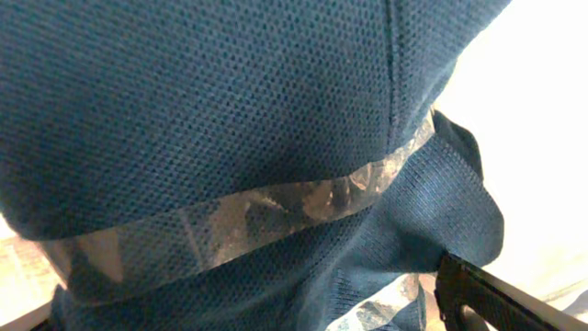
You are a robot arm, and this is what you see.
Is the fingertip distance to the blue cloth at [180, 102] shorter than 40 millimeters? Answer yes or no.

No

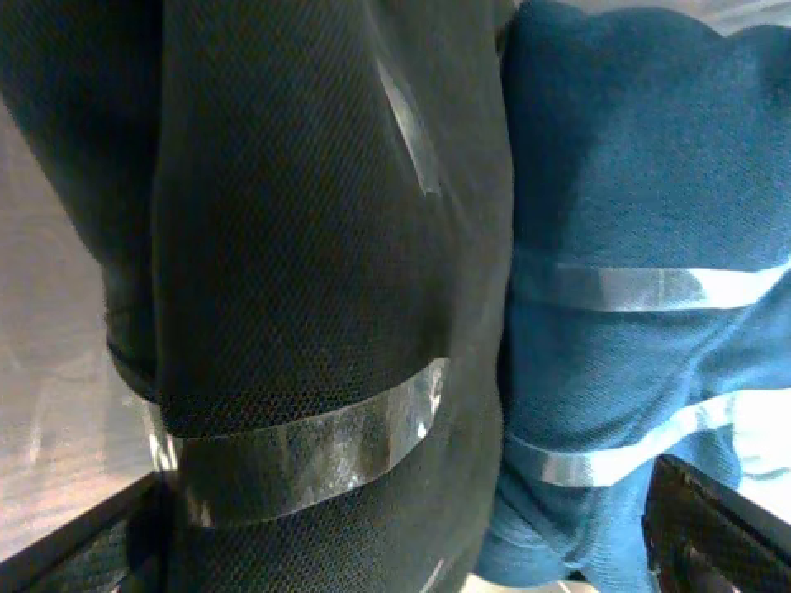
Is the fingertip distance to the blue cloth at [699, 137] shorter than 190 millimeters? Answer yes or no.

Yes

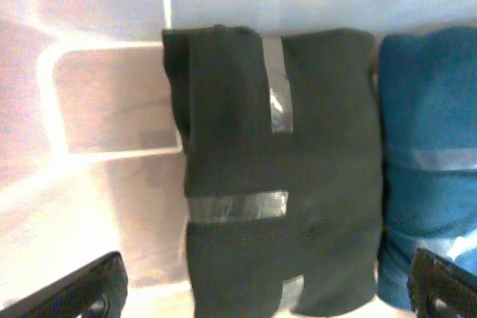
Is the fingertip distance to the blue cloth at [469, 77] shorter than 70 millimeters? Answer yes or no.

No

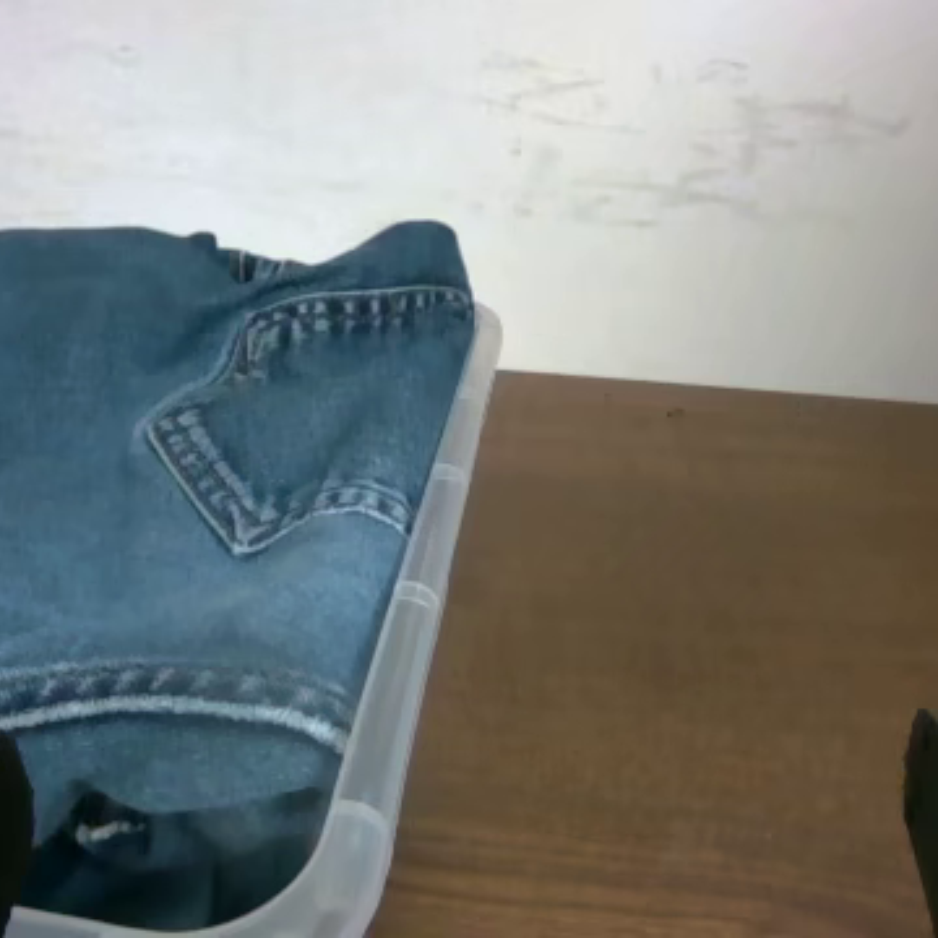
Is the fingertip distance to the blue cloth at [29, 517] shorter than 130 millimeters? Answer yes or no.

No

